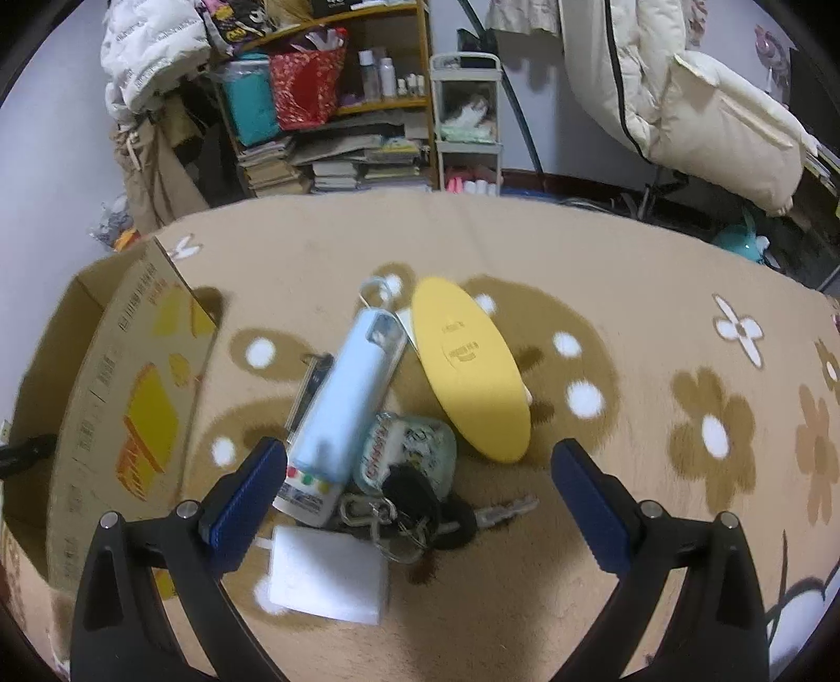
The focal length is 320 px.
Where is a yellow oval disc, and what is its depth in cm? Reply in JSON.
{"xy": [471, 368], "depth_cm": 19.2}
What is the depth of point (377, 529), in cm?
13.6
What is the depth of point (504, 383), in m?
0.185
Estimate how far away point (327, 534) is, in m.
0.143
